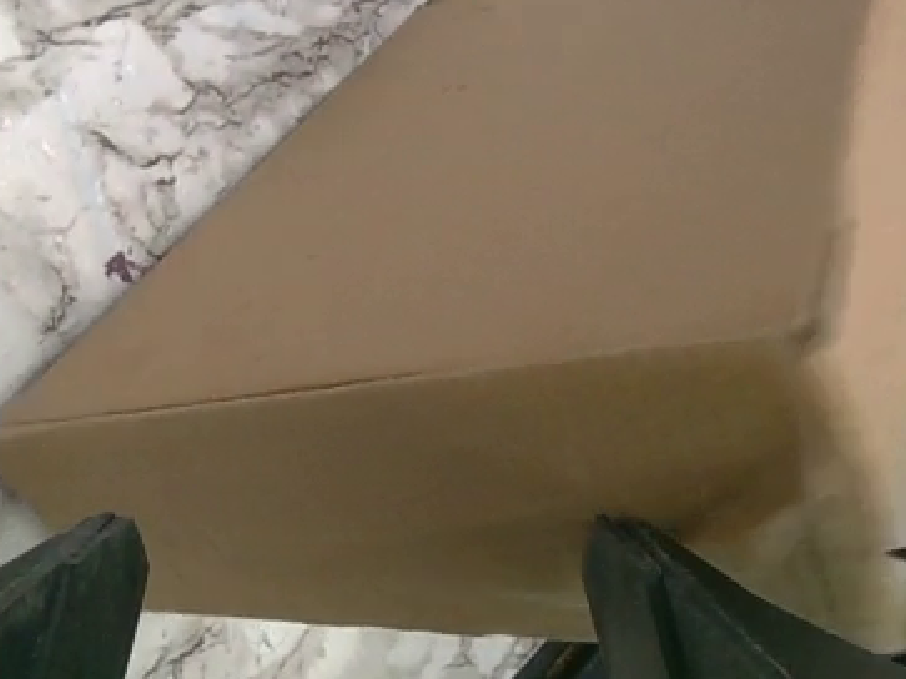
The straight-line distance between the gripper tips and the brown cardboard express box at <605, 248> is 6.1cm.
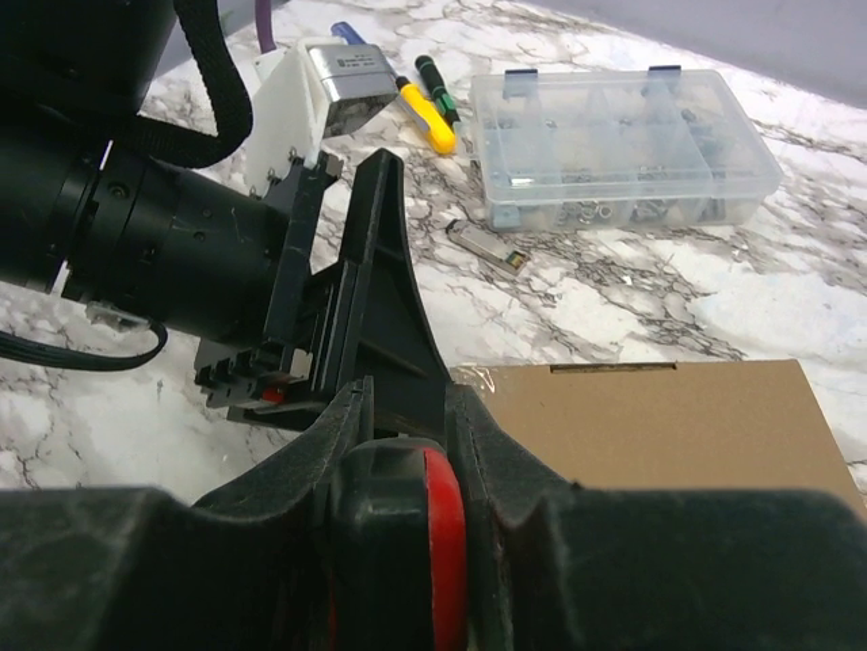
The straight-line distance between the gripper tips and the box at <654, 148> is 31.9cm.
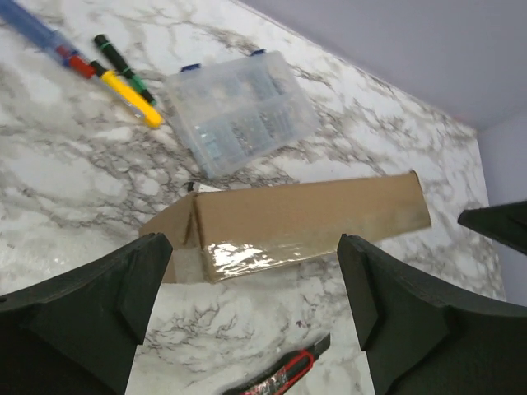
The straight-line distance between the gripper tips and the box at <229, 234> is 7.3cm.
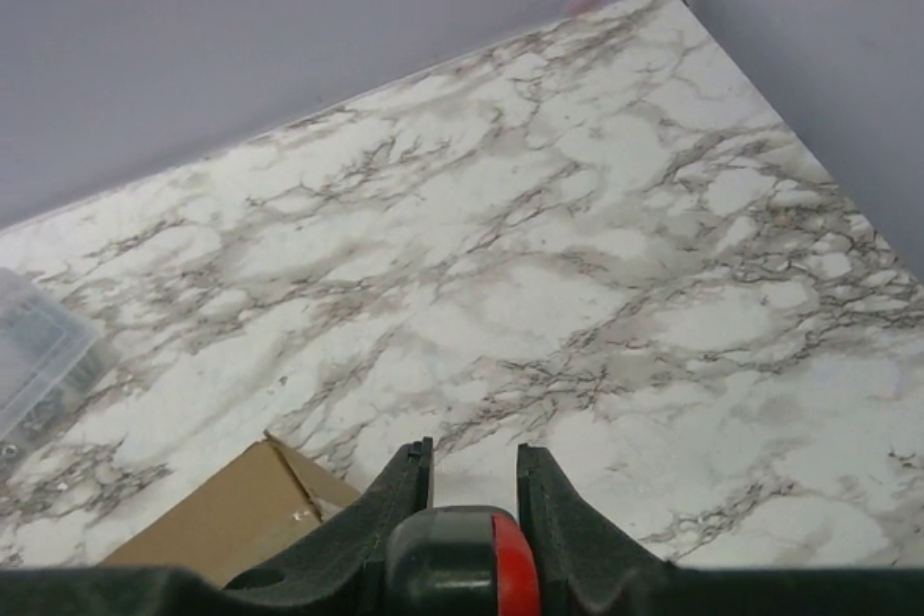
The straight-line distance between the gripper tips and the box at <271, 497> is 12.3cm.
